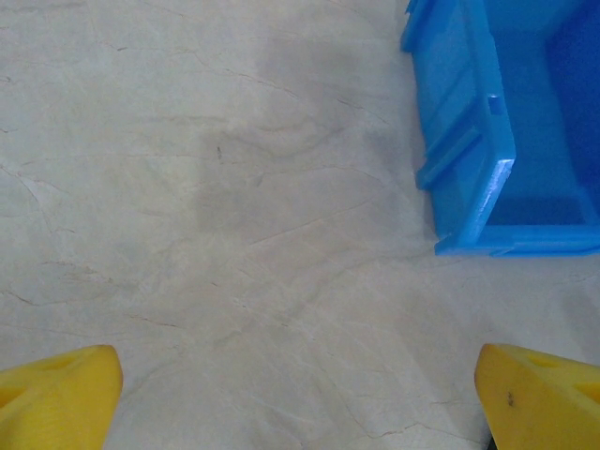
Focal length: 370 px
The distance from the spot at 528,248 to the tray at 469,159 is 8.6 cm.
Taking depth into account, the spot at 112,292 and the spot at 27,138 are 15.1 cm apart.
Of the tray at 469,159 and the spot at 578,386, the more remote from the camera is the tray at 469,159.
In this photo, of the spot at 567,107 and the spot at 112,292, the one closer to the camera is the spot at 112,292.
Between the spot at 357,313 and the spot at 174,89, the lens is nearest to the spot at 357,313.
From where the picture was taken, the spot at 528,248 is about 25.6 cm away.
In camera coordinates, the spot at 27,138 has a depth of 29.8 cm.
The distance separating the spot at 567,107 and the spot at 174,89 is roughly 34.3 cm.
